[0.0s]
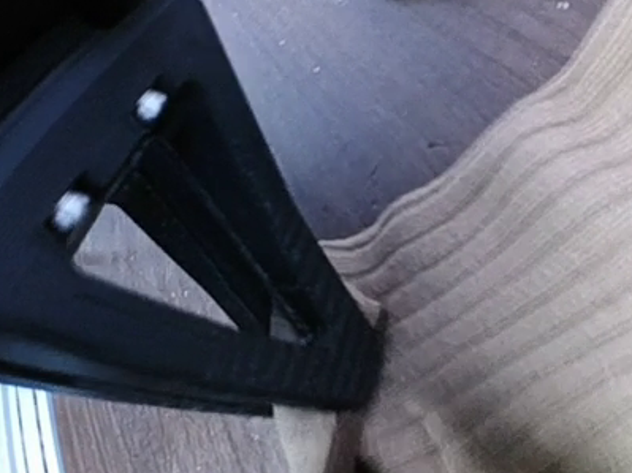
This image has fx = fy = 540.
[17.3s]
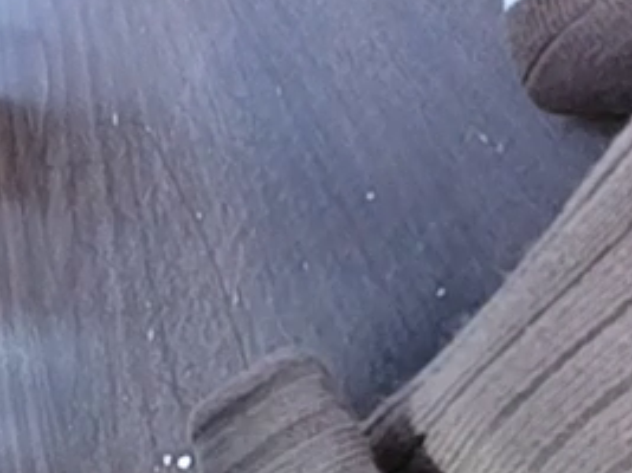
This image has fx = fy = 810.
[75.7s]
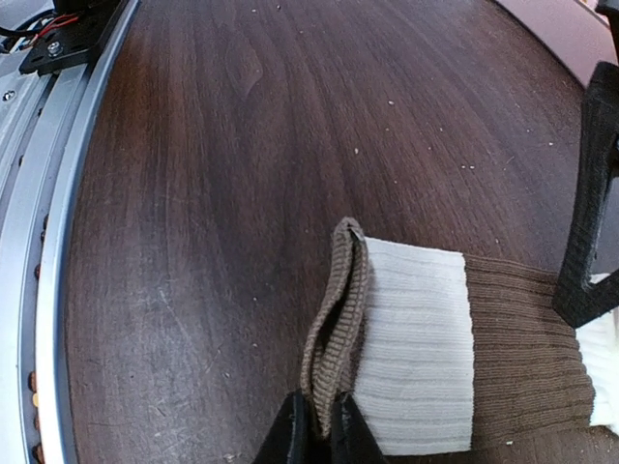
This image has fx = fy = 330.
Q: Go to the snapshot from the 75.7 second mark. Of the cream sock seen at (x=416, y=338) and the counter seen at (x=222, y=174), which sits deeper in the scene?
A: Looks like the counter.
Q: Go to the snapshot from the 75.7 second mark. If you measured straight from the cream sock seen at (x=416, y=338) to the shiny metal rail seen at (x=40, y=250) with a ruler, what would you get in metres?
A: That's roughly 0.156 m.
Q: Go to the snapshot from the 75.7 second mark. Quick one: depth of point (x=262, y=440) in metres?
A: 0.089 m from the camera.
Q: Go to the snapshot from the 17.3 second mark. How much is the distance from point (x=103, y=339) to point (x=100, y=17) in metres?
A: My estimate is 0.105 m.
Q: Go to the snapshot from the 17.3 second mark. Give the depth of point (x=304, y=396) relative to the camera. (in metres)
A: Roughly 0.105 m.
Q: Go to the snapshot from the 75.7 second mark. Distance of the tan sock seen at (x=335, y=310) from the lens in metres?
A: I'd say 0.106 m.
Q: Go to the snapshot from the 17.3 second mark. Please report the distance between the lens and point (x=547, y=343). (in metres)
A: Depth: 0.081 m.
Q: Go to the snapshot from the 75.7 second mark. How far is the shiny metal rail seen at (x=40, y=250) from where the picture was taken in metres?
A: Somewhere near 0.106 m.
